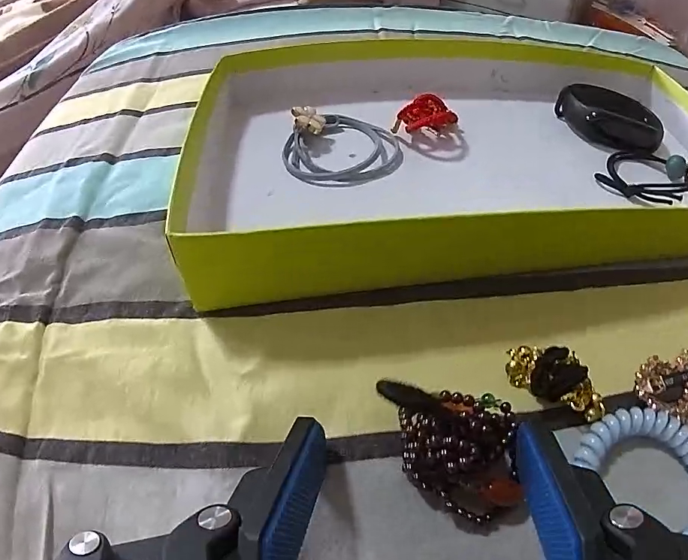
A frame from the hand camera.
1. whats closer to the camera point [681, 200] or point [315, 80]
It looks like point [681, 200] is nearer.
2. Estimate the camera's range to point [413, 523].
Around 10.8 centimetres.
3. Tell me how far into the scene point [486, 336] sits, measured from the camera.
I'd say 14.5 centimetres.
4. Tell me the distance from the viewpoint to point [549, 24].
Estimated at 35.0 centimetres.
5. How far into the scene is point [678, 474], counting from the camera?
About 10.7 centimetres.
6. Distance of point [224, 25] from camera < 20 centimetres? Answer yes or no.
No.
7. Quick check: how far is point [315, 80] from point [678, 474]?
They're about 25.1 centimetres apart.
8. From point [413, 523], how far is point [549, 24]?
approx 42.2 centimetres
